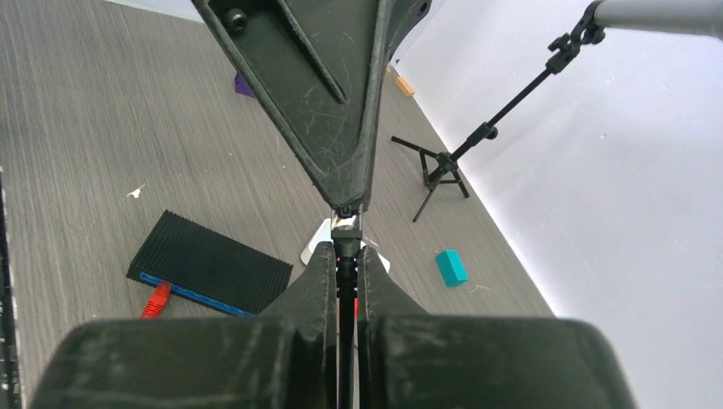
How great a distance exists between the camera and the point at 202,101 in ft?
1.62

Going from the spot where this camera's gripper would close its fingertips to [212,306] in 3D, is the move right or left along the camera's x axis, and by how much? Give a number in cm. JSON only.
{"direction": "left", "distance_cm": 13.1}

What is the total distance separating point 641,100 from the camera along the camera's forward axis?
56.4 centimetres

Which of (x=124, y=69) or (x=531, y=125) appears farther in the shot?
(x=531, y=125)

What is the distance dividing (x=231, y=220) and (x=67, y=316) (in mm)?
171

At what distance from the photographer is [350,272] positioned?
11.6 cm

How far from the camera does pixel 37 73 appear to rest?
391 mm

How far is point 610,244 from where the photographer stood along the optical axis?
1.997 ft

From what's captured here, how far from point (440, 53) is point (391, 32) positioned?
0.74 metres

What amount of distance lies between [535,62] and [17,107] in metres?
0.75

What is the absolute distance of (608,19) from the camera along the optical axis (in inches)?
16.94

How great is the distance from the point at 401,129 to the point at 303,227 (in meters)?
0.37

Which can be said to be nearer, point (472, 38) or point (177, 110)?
point (177, 110)

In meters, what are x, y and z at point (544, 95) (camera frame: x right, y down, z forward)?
(0.341, -0.207, 0.667)

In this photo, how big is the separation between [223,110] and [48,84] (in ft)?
0.62

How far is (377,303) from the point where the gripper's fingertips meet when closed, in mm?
64

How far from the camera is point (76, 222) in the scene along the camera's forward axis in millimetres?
331

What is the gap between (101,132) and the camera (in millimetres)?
392

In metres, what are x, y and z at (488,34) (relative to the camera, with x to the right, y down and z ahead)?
(0.263, -0.350, 0.734)

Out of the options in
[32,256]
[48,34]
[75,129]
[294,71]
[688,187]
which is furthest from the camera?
[688,187]

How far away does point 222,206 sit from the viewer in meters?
0.42

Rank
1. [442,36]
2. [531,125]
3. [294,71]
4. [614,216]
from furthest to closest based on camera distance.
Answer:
[442,36] → [531,125] → [614,216] → [294,71]

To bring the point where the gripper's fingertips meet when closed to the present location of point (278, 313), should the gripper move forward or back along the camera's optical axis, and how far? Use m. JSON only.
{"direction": "back", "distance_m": 0.071}

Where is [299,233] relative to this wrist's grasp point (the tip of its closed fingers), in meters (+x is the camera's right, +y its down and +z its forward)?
(-0.068, 0.012, 0.309)

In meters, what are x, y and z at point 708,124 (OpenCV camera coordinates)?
(0.493, -0.118, 0.512)

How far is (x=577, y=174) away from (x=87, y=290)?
707 millimetres

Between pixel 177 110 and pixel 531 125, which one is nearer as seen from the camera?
pixel 177 110
